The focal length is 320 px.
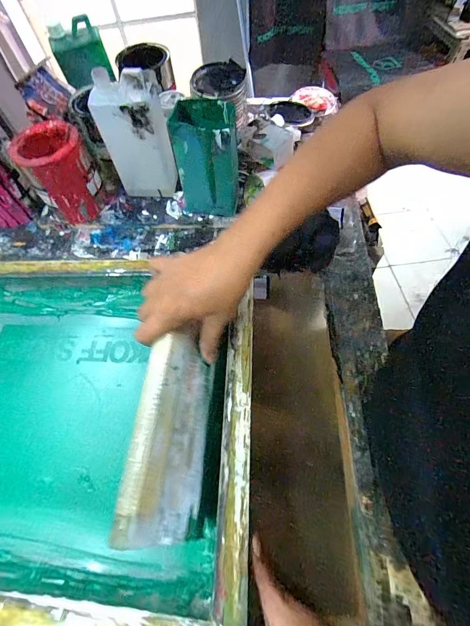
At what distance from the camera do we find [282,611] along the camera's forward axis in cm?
33.8

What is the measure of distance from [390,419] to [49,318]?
50.1 cm

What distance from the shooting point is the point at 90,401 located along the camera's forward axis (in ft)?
1.468

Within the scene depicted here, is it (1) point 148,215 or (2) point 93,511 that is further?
(1) point 148,215

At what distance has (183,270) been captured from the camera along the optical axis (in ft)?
1.062

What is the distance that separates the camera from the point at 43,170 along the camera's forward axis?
0.447 m

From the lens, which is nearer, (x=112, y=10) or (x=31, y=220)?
(x=31, y=220)

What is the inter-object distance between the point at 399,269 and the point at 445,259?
20.1 centimetres

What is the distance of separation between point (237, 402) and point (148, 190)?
0.419 meters

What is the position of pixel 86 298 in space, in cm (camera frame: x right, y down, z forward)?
(-23.8, -3.2, 50.6)

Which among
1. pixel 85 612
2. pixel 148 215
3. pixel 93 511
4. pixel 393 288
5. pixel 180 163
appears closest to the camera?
pixel 85 612

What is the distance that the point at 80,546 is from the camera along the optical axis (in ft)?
1.265

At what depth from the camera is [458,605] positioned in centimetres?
35.3

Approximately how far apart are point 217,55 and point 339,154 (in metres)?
1.640

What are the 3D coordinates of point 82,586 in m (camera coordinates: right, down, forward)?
(-0.155, 0.265, 0.370)

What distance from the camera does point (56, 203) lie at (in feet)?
1.712

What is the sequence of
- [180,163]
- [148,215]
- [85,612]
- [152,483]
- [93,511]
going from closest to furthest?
[152,483]
[85,612]
[93,511]
[180,163]
[148,215]

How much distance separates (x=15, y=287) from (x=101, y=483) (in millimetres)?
345

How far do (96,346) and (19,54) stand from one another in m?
1.891

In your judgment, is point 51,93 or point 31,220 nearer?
point 51,93

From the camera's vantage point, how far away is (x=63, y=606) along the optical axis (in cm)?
33.8

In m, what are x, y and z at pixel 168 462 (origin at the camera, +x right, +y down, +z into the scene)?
(-0.062, 0.130, 0.321)

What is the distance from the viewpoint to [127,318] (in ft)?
1.597
